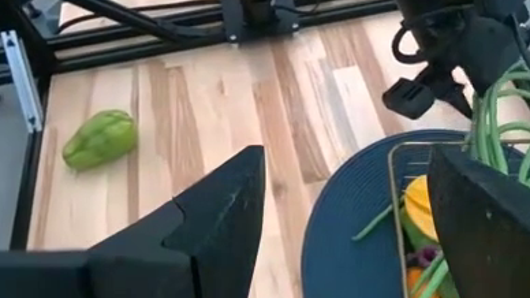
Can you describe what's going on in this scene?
A dark gripper reaches over a striped wooden tabletop with a lone green vegetable on the left. On the right, a wire basket of colorful produce sits on a round dark blue mat, with long green strands hanging nearby. Black robot hardware and a metal frame run along the back.

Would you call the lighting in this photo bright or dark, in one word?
Bright

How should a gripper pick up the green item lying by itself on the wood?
Gently, around its middle.

Looking at the object at (99, 138), how wide is it?
~0.066 meters.

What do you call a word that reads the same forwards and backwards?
It is called a palindrome.

